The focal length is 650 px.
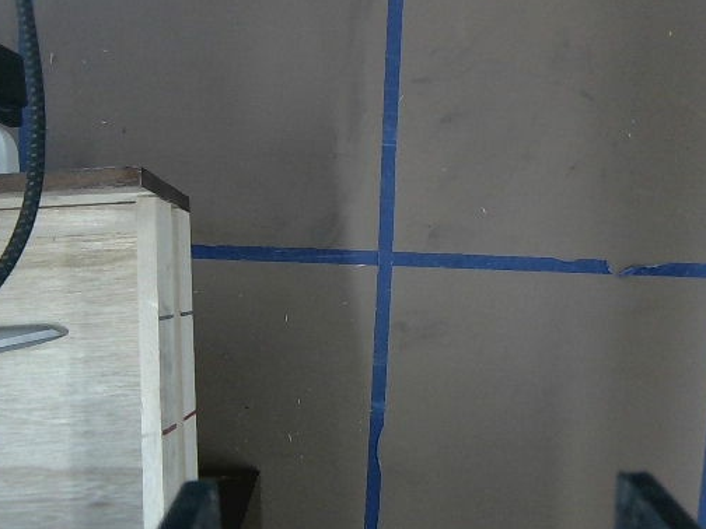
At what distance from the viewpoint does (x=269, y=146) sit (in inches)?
17.11

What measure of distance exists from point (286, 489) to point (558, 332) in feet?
0.723

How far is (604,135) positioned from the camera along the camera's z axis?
1.416 feet

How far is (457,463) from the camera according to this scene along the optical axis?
1.511 ft

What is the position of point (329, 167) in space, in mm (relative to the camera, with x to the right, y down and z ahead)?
(-15, -65, 436)

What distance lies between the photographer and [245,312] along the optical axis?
449mm

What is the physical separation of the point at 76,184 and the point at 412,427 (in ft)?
0.925

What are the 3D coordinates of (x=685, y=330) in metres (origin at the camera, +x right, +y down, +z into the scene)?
(0.231, 0.046, 0.448)

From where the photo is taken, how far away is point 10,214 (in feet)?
1.025

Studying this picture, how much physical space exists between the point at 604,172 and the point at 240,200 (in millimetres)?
246

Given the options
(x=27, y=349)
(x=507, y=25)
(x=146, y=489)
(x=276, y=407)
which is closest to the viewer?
(x=146, y=489)

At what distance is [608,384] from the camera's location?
1.485ft

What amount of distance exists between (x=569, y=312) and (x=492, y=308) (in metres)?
0.053

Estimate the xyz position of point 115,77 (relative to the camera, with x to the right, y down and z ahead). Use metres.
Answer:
(-0.157, -0.124, 0.430)

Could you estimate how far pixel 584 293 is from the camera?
1.460ft

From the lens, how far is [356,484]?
463 millimetres

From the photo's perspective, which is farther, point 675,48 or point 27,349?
point 675,48

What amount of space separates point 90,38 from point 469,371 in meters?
0.339

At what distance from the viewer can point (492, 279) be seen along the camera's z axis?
444mm

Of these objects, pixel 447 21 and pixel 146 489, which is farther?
pixel 447 21

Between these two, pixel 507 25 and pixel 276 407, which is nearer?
pixel 507 25

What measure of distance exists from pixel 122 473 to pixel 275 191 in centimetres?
19.8

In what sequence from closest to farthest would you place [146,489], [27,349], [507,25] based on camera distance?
[146,489] → [27,349] → [507,25]
